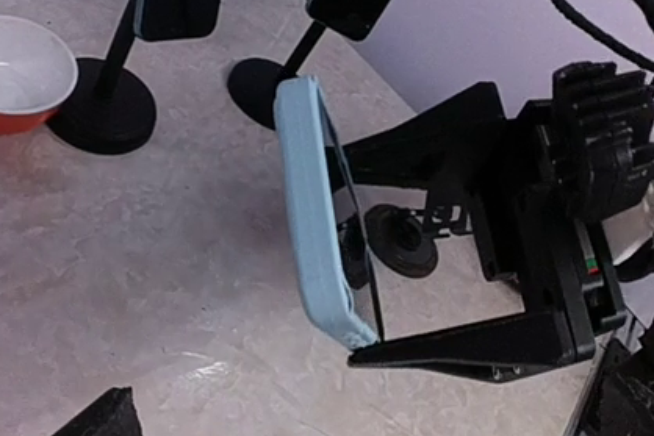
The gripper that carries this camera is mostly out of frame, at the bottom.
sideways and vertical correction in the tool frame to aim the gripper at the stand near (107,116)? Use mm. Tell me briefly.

Move 223 mm left and 84 mm down.

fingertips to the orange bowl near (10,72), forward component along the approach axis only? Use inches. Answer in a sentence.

Moving straight along its axis, the tool tip reaches the level of the orange bowl near (10,72) after 12.8 in.

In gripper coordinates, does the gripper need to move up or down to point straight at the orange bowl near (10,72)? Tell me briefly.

The gripper should go down.

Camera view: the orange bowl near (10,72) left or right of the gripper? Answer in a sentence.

Measured against the claw, the orange bowl near (10,72) lies left.

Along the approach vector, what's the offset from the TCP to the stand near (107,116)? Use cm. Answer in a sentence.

In the pointing direction, the distance still to close between the jaws and the stand near (107,116) is 35.1 cm.

